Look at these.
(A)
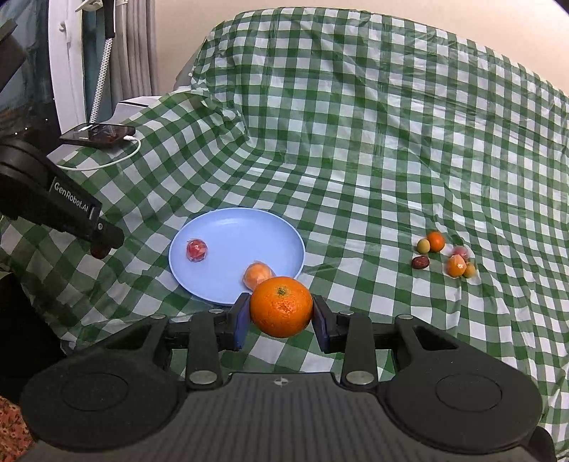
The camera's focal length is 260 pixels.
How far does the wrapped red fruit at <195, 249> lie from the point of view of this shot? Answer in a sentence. I'd estimate 36.7 centimeters.
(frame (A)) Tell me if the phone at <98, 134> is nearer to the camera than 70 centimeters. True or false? true
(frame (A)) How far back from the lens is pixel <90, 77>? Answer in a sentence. Its depth is about 63.8 centimeters.
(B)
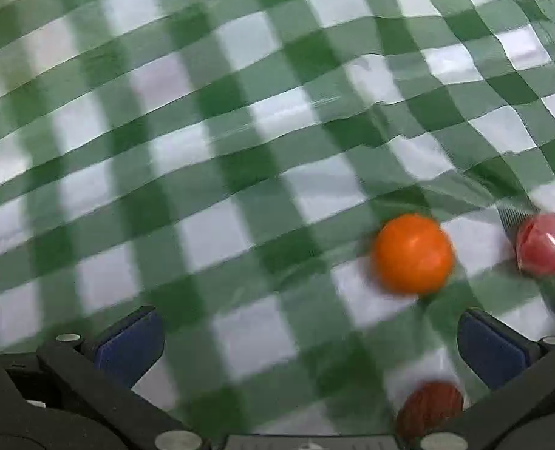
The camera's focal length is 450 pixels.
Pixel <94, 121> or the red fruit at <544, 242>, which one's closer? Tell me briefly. The red fruit at <544, 242>.
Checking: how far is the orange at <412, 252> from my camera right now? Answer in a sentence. The camera is 18.6 centimeters from the orange at <412, 252>.
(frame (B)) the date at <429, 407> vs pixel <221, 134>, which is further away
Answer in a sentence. Pixel <221, 134> is the more distant one.
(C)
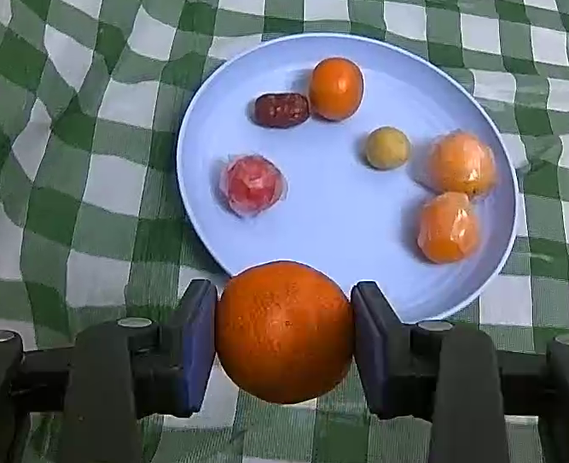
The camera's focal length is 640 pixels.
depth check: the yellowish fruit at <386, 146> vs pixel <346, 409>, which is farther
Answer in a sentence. It would be the yellowish fruit at <386, 146>.
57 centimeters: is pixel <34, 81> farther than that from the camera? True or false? false
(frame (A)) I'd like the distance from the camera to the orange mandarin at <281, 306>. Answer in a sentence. It's 12.4 centimeters away.
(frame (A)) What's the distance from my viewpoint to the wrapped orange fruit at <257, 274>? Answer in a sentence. It's about 33.6 centimeters away.
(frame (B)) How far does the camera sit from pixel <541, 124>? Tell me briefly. About 23.0 centimeters from the camera.
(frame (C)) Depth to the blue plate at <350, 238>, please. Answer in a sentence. It's roughly 35.0 centimeters from the lens.
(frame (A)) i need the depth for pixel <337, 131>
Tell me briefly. Roughly 60.1 centimeters from the viewpoint.
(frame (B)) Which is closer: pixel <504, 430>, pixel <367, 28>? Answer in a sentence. That's pixel <504, 430>.
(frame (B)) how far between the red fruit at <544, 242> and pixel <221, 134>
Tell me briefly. About 17.9 centimeters.
